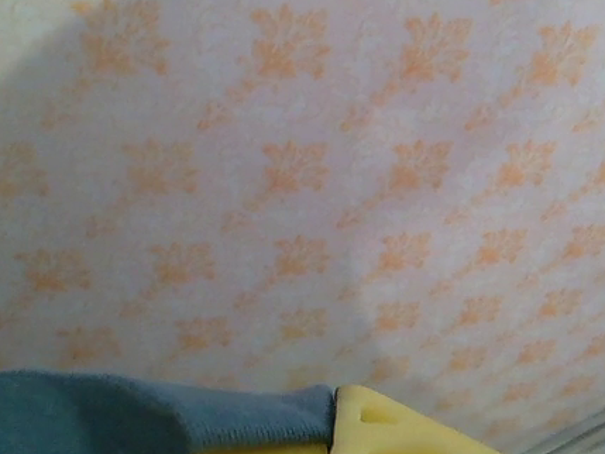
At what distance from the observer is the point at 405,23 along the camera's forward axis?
0.332 meters

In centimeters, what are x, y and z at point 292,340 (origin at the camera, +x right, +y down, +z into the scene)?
(-0.9, 10.9, 53.9)

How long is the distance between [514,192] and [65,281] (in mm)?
363

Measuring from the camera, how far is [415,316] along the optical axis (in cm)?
55.1

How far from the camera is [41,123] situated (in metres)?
0.335

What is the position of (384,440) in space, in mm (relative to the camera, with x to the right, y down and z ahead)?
(11, 28, 74)

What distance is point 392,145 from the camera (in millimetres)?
397

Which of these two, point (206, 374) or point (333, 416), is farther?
point (206, 374)

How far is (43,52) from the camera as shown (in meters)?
0.306

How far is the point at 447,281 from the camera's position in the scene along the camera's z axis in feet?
1.712

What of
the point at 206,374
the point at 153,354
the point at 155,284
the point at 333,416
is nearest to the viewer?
the point at 333,416

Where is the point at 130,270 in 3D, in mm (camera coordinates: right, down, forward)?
(-132, 33, 432)

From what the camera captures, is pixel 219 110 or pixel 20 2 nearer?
pixel 20 2

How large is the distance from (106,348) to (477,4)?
1.319 feet

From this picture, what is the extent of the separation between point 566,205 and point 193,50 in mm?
345

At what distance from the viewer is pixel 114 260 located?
422mm

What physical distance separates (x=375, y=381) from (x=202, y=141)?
1.239 feet

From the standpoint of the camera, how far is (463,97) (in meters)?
0.379

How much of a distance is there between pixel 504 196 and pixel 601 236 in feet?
0.456

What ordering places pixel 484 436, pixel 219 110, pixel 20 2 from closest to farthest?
1. pixel 20 2
2. pixel 219 110
3. pixel 484 436

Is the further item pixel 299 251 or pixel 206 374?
pixel 206 374

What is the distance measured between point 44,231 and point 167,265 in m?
0.091

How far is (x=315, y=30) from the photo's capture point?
0.326 metres
